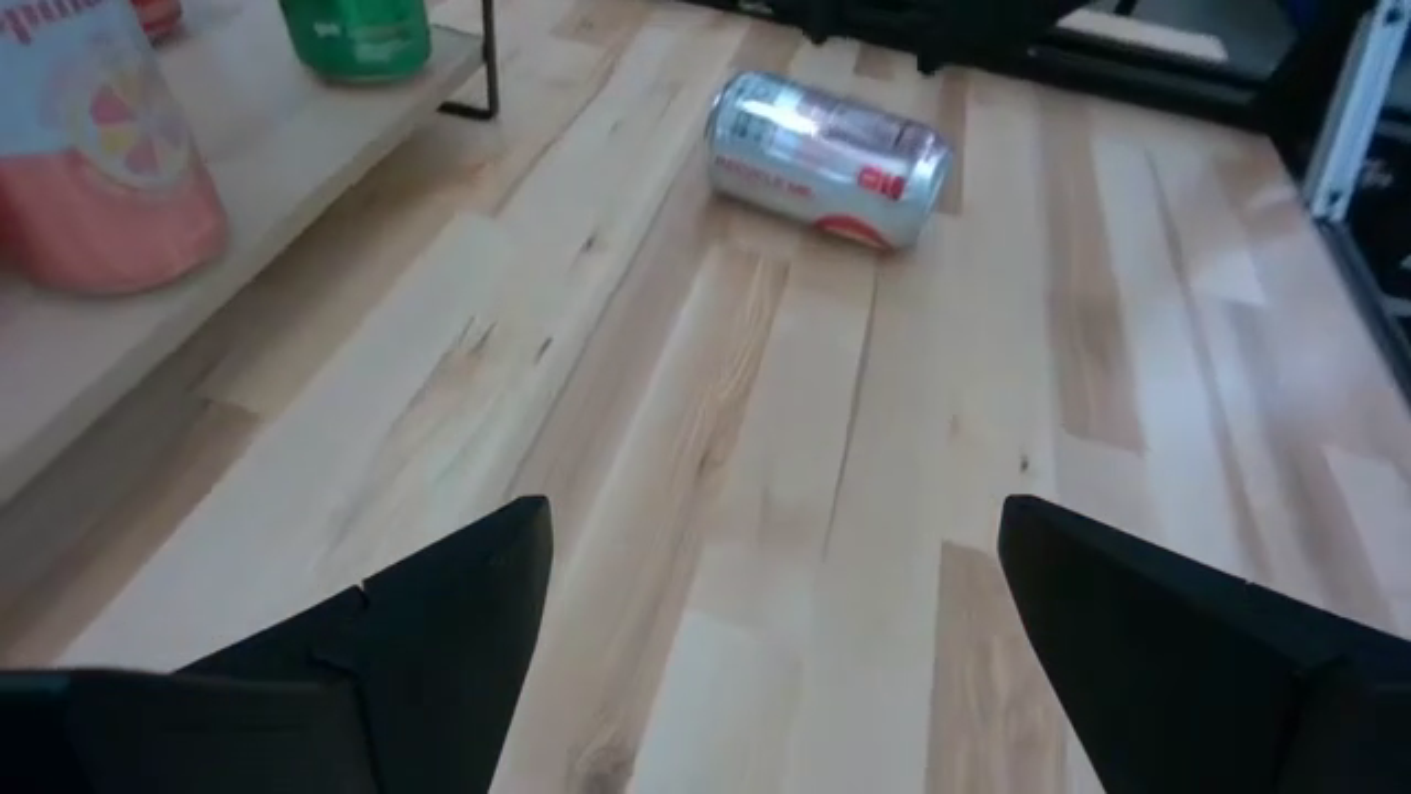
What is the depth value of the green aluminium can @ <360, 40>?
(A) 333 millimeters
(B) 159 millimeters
A
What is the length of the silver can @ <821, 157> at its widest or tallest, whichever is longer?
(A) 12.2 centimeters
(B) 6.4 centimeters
A
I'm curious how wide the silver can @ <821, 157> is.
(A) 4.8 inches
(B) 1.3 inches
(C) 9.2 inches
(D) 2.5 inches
D
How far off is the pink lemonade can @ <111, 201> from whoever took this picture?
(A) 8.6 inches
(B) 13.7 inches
A
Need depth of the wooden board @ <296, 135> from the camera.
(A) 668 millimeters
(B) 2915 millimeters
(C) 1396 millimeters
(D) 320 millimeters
D
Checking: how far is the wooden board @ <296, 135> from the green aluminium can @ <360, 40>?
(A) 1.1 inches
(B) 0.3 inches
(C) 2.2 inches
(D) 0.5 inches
C
